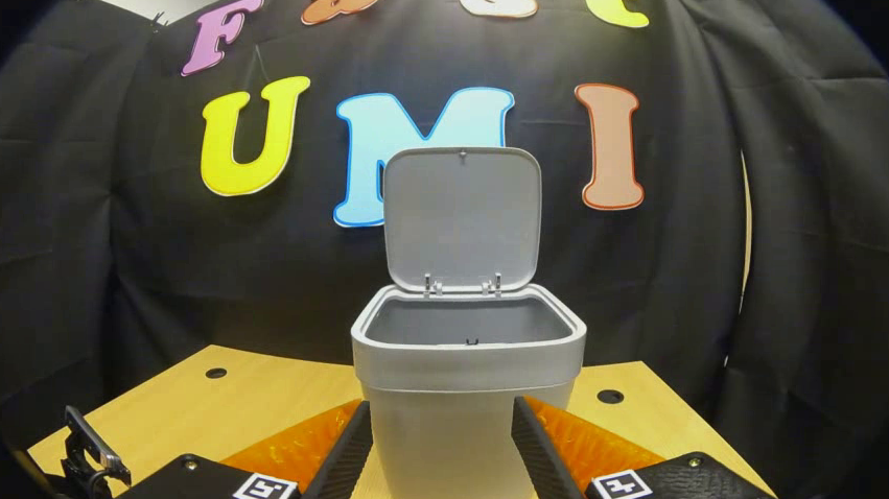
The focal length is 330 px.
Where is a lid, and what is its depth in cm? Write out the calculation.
Pixel: (462, 197)
Edges: (384, 219), (539, 219)
Size in the image = 539 − 384 = 155 px
Actual size ≈ 18.8 cm
Depth = focal length × actual size ÷ size in the image = 330 × 18.8 ÷ 155 = 40.0 cm
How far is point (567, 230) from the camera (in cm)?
61.5
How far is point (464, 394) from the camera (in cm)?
25.1
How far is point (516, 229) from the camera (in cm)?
39.8
